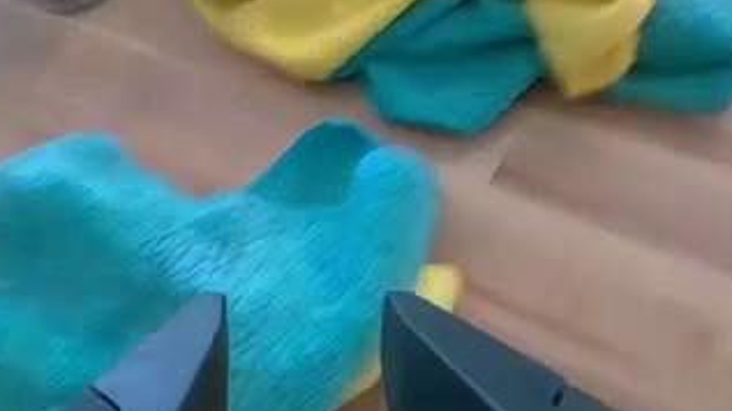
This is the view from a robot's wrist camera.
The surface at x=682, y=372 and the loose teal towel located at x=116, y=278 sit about 0.192 m from each other.
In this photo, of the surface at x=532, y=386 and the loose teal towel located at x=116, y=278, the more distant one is the loose teal towel located at x=116, y=278.
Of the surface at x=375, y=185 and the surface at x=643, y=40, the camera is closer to the surface at x=375, y=185.
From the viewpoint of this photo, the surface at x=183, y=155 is 0.344 m away.
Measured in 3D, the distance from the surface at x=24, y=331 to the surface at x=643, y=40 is 0.263 m.
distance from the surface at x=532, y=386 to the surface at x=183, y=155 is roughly 0.288 m
